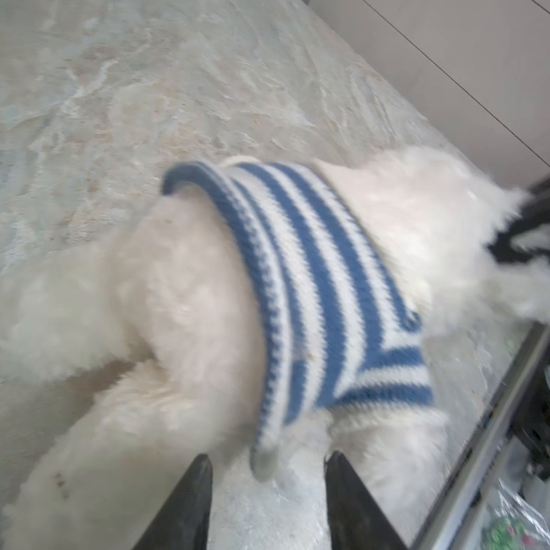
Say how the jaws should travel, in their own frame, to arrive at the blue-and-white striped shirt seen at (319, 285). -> 0.7 in right, 1.7 in up, 1.3 in forward
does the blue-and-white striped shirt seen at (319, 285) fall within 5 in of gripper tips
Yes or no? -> yes
